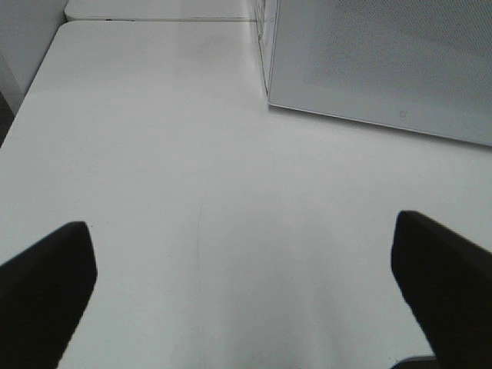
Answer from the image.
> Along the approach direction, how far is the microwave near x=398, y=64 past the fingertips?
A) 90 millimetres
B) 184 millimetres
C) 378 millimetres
C
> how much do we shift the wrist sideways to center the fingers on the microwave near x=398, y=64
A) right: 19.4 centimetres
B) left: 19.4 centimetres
A
